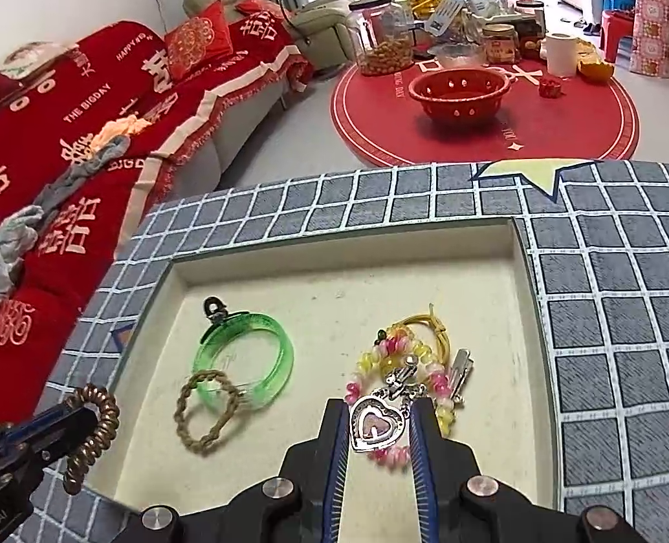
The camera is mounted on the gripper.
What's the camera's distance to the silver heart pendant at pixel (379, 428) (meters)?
0.129

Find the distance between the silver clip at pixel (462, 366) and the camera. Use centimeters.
21.3

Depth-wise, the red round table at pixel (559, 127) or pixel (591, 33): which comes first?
red round table at pixel (559, 127)

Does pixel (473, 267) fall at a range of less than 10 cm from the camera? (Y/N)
N.

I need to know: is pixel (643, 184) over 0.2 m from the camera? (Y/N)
Y.

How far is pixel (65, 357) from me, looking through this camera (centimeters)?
36.4

